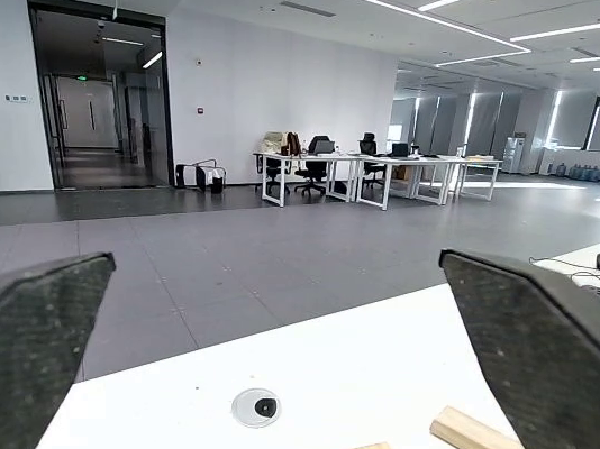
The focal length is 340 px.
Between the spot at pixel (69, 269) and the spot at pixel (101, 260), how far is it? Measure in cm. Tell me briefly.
Around 1.2 cm, point to point.
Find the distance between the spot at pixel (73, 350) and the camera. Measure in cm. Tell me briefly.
About 7.5 cm.
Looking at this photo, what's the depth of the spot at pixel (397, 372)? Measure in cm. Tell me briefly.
Its depth is about 45.3 cm.
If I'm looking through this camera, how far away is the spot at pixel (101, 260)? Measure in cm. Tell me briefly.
I'd say 8.7 cm.
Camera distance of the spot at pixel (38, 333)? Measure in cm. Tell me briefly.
Depth: 6.4 cm.
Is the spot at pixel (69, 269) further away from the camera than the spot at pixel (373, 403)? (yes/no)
No.
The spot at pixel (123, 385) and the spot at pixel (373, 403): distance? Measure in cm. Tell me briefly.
About 30.0 cm, straight-line.
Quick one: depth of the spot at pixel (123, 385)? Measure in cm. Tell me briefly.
Somewhere near 39.1 cm.
